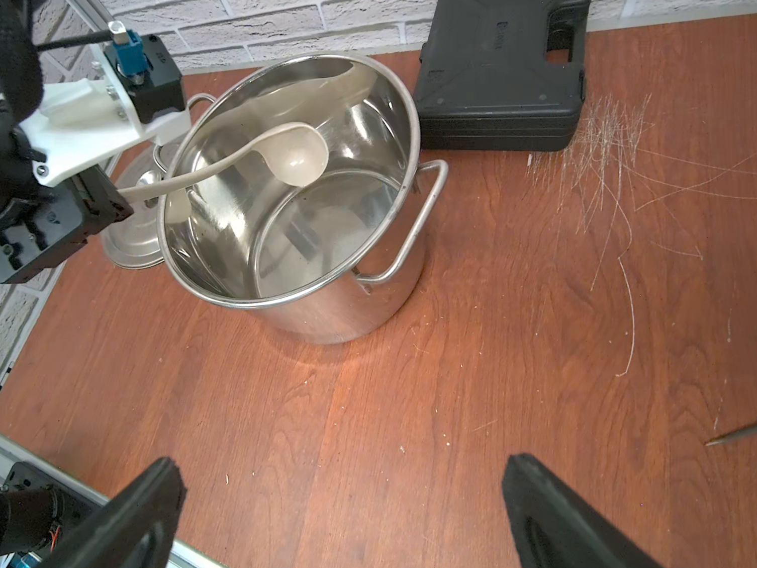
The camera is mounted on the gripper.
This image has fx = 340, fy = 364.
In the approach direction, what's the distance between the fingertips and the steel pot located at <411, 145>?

23.2cm

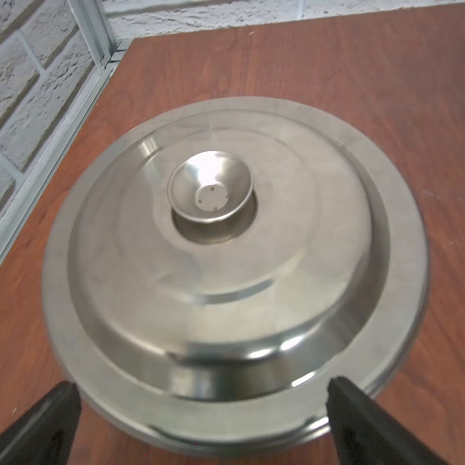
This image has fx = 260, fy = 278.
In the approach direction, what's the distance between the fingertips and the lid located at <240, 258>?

6.2cm

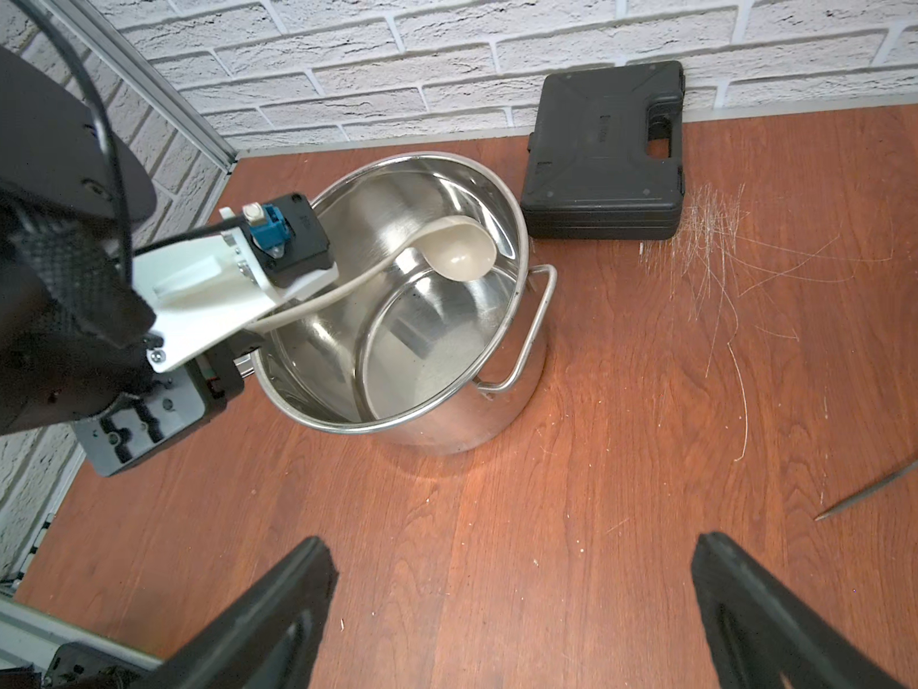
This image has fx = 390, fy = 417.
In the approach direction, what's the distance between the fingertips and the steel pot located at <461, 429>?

21.7cm

